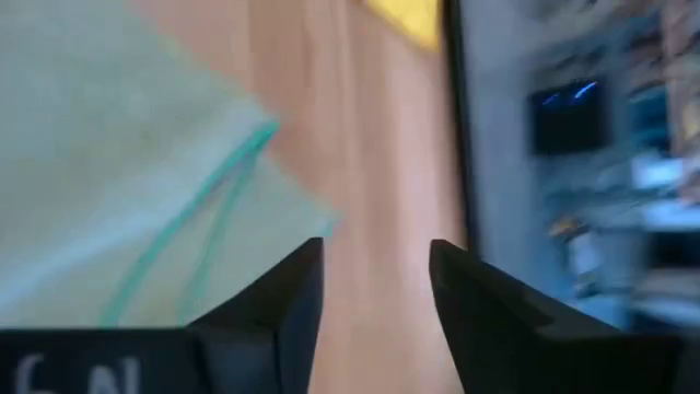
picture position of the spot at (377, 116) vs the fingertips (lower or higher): higher
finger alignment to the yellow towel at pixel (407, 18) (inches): 1.6 to the right / 3.8 up
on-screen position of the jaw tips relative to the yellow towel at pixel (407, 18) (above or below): below
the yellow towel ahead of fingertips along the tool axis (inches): 10.6
